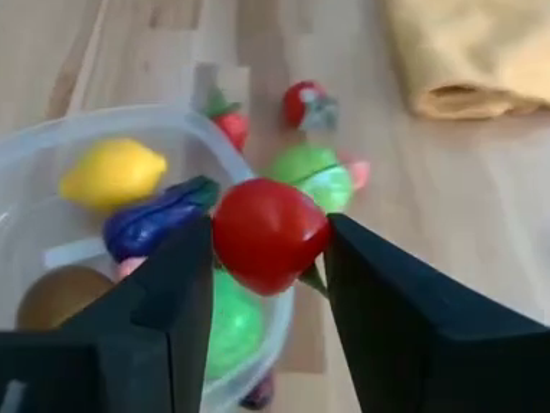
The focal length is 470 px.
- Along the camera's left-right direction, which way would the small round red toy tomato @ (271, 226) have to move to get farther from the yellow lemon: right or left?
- Right
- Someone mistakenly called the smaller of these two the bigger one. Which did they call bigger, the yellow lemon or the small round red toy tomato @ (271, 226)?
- The small round red toy tomato
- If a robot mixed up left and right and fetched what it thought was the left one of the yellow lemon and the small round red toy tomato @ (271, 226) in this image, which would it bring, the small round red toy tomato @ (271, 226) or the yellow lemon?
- The small round red toy tomato
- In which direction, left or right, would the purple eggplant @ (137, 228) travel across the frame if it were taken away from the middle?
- Left
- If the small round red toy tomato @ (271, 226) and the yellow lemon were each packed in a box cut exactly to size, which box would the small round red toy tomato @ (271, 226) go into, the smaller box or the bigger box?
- The smaller box
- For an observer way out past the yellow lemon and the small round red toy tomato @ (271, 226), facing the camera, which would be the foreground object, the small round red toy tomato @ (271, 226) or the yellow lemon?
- The yellow lemon
